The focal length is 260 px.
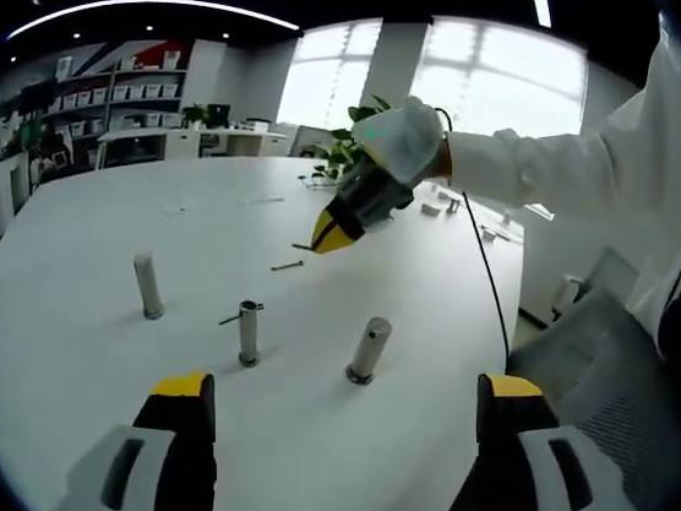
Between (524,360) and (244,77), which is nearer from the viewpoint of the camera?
(524,360)

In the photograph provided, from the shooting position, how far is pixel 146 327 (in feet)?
0.643

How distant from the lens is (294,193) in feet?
2.298

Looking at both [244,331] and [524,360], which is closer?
[244,331]

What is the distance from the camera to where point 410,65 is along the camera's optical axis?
7.175 feet

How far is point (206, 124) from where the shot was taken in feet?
9.259

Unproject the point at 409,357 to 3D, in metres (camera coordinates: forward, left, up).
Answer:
(0.258, -0.075, -0.109)

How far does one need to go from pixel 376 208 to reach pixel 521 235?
127.9 centimetres

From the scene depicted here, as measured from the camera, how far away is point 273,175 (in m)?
0.838

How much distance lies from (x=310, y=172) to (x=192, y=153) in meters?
2.159

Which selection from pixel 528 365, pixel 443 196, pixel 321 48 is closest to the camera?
pixel 528 365

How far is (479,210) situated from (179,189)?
5.032ft

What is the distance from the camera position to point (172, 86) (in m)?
3.210

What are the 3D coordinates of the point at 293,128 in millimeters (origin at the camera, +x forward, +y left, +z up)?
(3610, 723, 1965)

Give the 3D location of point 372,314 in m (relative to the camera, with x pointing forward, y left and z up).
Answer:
(0.311, -0.040, -0.072)

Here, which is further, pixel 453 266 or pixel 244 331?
pixel 453 266

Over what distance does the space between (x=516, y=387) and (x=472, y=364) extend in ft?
0.689

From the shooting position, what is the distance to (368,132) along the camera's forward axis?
210 mm

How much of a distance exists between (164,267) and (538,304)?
2.618 m

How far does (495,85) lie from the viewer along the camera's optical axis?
1.741 m

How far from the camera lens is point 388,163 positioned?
0.722 ft

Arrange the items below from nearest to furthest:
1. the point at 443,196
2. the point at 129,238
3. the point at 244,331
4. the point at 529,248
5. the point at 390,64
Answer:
1. the point at 244,331
2. the point at 129,238
3. the point at 443,196
4. the point at 529,248
5. the point at 390,64

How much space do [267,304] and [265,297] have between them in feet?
0.044
